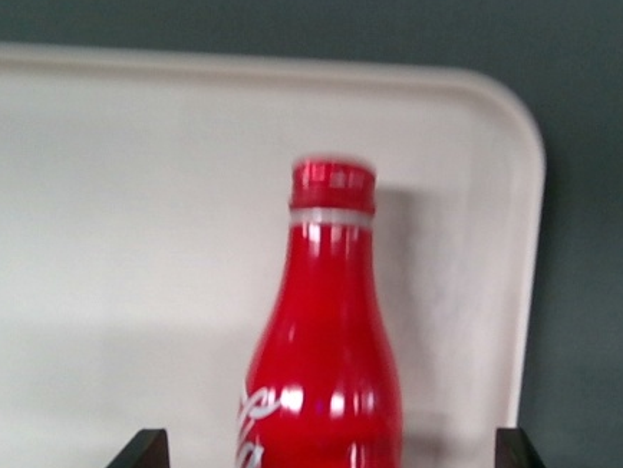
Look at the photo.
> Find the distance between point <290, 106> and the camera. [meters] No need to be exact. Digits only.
0.23
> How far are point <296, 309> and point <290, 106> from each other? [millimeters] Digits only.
89
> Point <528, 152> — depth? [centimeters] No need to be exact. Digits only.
20
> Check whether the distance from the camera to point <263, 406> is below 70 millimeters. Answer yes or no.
No
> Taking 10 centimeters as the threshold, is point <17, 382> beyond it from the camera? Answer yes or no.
Yes
